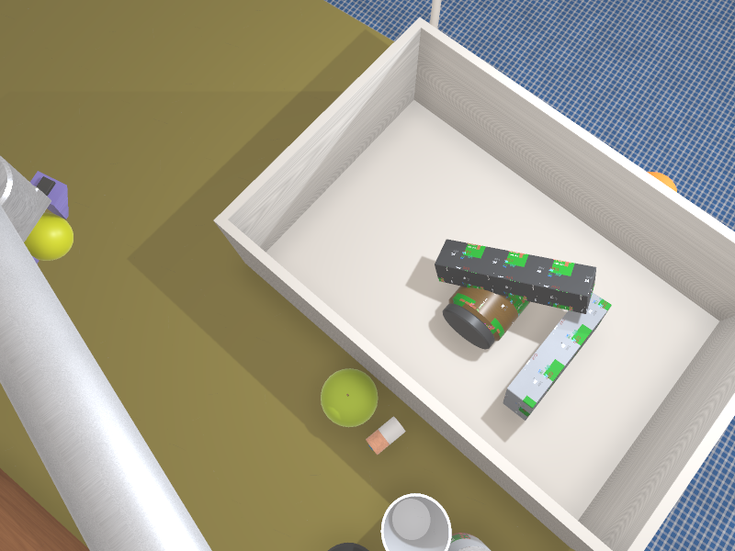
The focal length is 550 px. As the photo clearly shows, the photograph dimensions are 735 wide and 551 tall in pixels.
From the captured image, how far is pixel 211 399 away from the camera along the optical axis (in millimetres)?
789

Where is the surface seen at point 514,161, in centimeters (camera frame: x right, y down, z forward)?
(22.6, -17.7, 85.5)

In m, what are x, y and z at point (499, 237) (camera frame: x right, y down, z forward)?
(0.202, -0.058, 0.848)

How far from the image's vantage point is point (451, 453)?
761 mm

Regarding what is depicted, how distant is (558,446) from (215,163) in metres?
0.672

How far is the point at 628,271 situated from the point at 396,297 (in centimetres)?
35.0

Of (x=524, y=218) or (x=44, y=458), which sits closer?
(x=44, y=458)

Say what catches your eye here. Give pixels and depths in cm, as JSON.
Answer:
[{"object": "cup", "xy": [415, 524], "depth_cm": 73.2}, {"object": "box", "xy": [517, 275], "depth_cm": 69.4}, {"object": "ball", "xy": [50, 238], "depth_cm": 63.2}]

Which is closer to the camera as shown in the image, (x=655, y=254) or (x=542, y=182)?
(x=655, y=254)

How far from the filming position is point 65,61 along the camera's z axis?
37.93 inches

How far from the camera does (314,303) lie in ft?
2.139

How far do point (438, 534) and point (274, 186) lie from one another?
483 mm

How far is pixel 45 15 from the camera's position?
0.993m

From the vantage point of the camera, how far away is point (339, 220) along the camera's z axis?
86.2 cm

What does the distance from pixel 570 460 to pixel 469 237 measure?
0.346 meters

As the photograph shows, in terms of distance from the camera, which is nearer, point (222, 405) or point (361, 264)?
point (222, 405)

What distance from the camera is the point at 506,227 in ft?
2.797

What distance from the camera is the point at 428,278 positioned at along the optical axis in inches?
32.73
